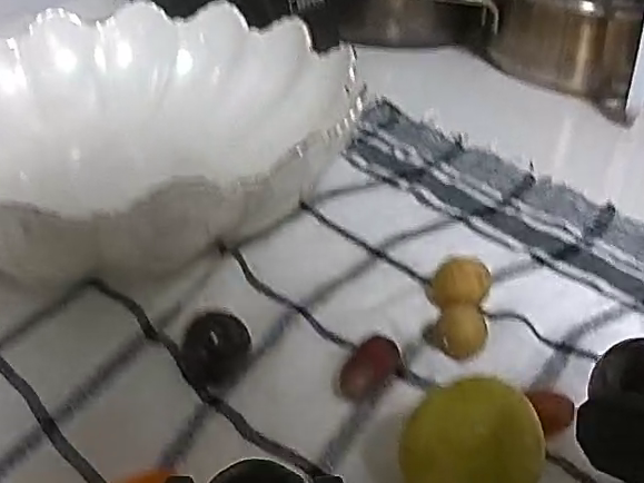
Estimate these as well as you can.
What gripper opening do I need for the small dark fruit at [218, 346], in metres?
Probably around 0.026 meters.

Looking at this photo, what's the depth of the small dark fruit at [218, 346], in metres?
It's 0.256 meters away.

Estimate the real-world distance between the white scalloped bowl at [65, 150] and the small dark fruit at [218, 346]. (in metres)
That's roughly 0.209 meters.

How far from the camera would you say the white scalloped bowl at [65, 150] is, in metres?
Close to 0.399 meters.

